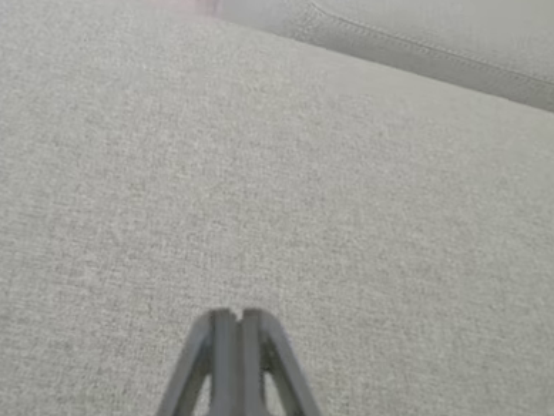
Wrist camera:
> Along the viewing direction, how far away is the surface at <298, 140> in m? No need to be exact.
0.34
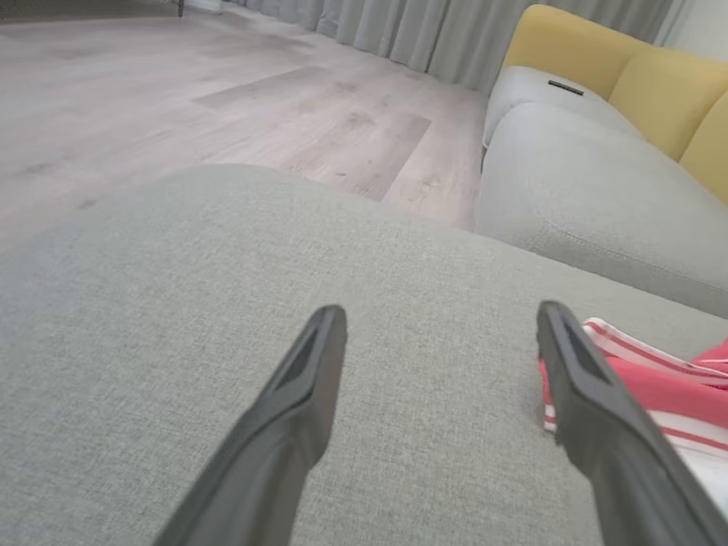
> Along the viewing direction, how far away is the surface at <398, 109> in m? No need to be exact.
2.42
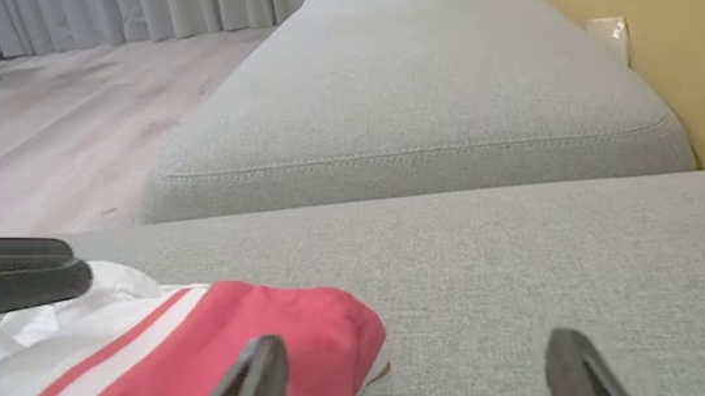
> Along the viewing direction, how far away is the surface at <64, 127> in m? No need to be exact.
2.34
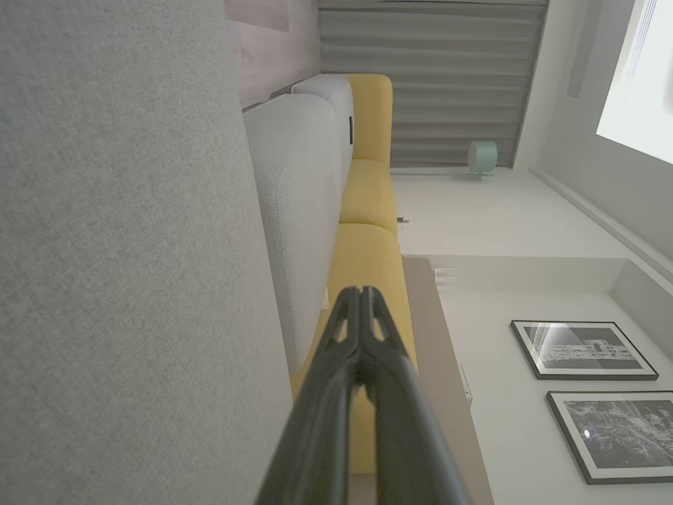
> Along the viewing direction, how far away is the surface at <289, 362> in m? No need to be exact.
0.85
